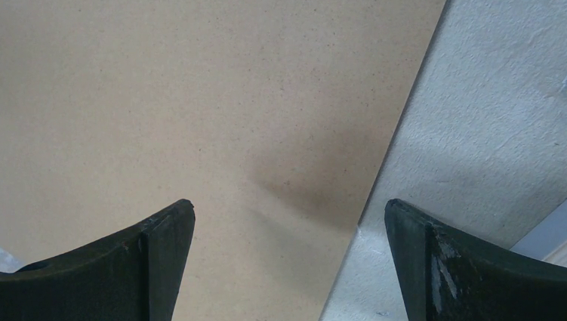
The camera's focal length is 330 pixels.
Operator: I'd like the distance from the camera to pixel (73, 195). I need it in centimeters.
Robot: around 25 centimeters
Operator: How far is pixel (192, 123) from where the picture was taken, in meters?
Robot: around 0.18 meters
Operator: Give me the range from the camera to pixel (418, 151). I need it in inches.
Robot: around 5 inches
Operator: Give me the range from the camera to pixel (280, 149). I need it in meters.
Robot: around 0.16 meters
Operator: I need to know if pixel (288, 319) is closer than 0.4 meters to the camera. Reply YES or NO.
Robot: YES
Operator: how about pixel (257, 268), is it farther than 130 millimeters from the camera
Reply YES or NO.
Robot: YES
